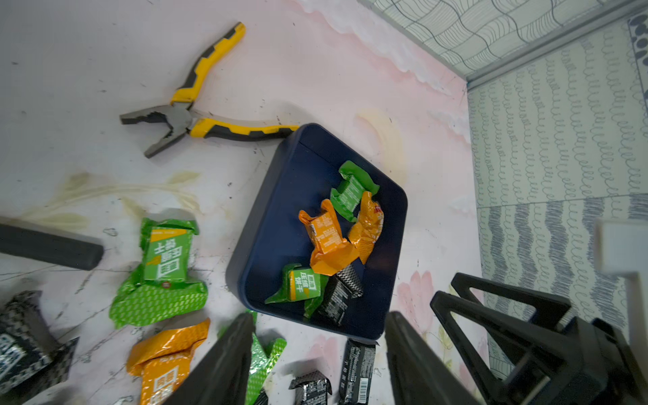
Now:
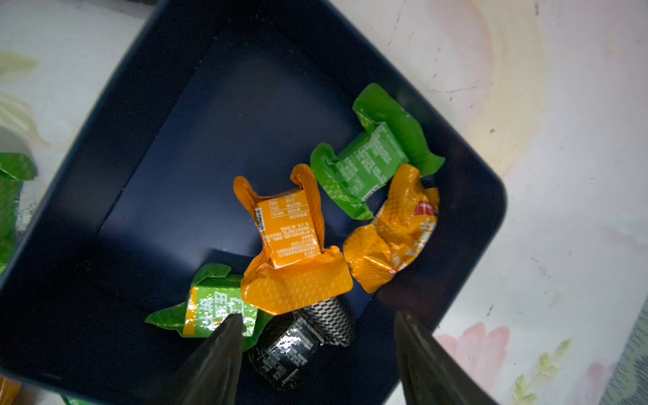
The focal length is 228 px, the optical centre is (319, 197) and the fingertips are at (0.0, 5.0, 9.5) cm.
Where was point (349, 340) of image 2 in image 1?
[362, 290]
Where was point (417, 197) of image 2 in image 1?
[374, 204]
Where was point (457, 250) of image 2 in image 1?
[395, 225]
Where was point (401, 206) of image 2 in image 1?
[367, 211]
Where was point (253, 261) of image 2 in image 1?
[312, 253]
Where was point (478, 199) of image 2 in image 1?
[396, 200]
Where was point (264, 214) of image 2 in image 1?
[315, 226]
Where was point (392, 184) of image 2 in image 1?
[361, 201]
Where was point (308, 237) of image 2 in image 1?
[335, 234]
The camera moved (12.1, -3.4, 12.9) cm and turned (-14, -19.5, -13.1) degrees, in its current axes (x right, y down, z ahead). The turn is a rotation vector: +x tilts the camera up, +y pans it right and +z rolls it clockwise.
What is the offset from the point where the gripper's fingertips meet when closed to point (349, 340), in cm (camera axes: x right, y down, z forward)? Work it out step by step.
Match in image 1: (362, 290)
Lens distortion: small
With the camera's turn undone = (362, 290) rotated by (14, 19.5, 13.1) degrees = (426, 253)
Parallax in y = 253 − 340 = -87 px
Pixels from centre = 253 − 197 = 56 px
Depth = (focal length × move down − pixels from centre × move ahead) / parallax = (228 × (-3.4) − 56 × 12.9) / (-87) = (-775.2 − 722.4) / (-87) = -1497.6 / (-87) = 17.2 cm
Right of the camera ≈ 2.3 cm
Down from the camera ≈ 10.2 cm
From the fingertips = (right, down, depth) − fingertips = (2.3, 10.2, 17.2) − (0.0, 5.0, 9.5) = (2.3, 5.2, 7.7) cm
Between the fingers? no
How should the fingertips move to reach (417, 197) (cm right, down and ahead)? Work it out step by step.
Match in image 1: (374, 204)
Lens distortion: small
With the camera's turn undone = (374, 204) rotated by (14, 19.5, 13.1) degrees = (472, 169)
Parallax in x = 472 − 417 = 55 px
Pixels from centre = 472 − 319 = 153 px
Depth = (focal length × move right − pixels from centre × move ahead) / parallax = (228 × 12.1 − 153 × 12.9) / 55 = (2758.8 − 1973.7) / 55 = 785.1 / 55 = 14.3 cm
Right of the camera = (x − centre x) × depth / focal length = (417 − 319) × 14.3 / 228 = 6.1 cm
Down from the camera = (y − centre y) × depth / focal length = (197 − 197) × 14.3 / 228 = 0.0 cm
From the fingertips = (right, down, depth) − fingertips = (6.1, 0.0, 14.3) − (0.0, 5.0, 9.5) = (6.1, -5.0, 4.8) cm
Between the fingers? no
